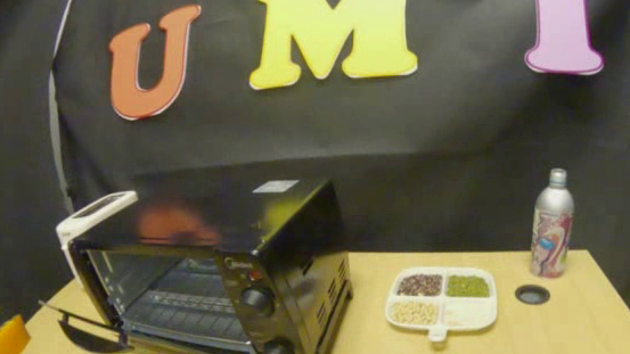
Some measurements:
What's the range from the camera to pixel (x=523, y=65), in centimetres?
57.5 centimetres

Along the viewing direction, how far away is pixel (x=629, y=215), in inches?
21.5 inches

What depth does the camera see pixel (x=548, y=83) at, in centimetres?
56.4 centimetres

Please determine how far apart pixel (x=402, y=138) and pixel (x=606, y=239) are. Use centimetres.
50.2 centimetres

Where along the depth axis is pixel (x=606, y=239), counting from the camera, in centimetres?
57.5 centimetres

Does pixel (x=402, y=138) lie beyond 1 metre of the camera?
No

